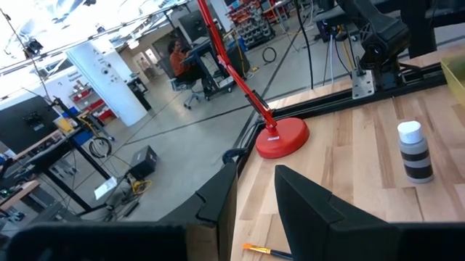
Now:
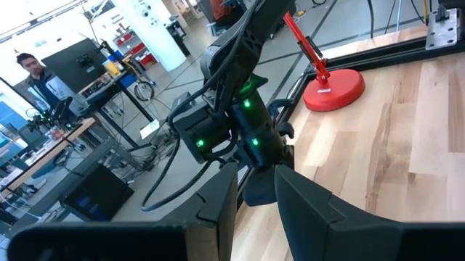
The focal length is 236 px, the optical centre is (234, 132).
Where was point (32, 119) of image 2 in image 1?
out of view
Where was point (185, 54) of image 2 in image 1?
[146, 108]
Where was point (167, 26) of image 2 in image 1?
[128, 82]
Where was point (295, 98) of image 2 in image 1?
[248, 147]
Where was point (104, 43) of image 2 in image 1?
[57, 100]
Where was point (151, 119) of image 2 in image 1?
[107, 177]
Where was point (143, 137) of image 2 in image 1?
[97, 197]
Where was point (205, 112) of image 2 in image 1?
moved
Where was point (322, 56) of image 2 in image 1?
[268, 107]
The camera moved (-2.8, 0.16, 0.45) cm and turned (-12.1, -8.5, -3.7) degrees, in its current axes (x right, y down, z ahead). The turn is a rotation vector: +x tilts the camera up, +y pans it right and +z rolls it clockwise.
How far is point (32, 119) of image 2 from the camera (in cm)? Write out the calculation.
In image 1: out of view, so can't triangulate
Depth by eye ~ 261.2 cm
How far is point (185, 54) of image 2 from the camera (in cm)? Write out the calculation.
In image 1: (146, 108)
Lens distortion: small
With the camera's turn undone = (146, 108) rotated by (12.1, 8.5, 3.7) degrees = (184, 53)
Parallax in x = 184 - 185 = -1 px, too small to triangulate
Depth by eye ~ 556.4 cm
